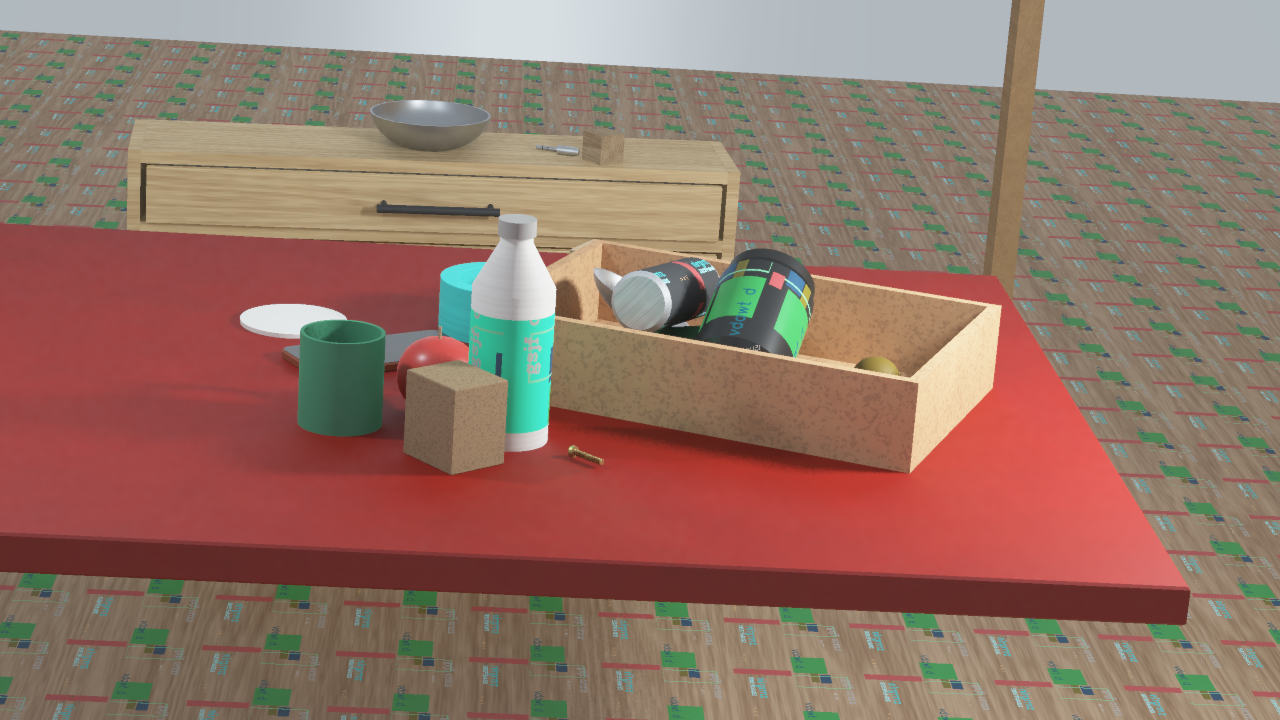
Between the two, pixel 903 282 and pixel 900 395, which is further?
pixel 903 282

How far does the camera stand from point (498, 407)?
6.979 feet

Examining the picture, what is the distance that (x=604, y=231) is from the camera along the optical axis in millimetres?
3669

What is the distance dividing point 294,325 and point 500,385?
15.20 inches

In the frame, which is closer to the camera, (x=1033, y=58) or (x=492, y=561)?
(x=492, y=561)

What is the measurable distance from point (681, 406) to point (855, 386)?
0.150 metres

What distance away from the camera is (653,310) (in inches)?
90.24

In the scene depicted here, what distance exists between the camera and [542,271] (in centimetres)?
215.6

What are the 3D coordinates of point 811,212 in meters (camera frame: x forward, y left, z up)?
(5.538, -0.343, 0.295)

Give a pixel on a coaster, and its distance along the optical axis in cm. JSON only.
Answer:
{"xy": [285, 319], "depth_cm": 246.6}

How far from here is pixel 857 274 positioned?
2.759 metres

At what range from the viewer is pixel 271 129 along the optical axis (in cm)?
374.3

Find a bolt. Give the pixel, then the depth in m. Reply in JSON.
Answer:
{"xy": [576, 452], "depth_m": 2.167}

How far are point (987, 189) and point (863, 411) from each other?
3.707 meters

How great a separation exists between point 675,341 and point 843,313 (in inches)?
10.25

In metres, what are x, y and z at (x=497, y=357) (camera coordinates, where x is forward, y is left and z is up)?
(2.154, 0.111, 0.002)

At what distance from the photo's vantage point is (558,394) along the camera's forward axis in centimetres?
228.7

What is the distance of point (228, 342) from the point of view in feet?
7.882

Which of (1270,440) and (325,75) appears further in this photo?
(325,75)
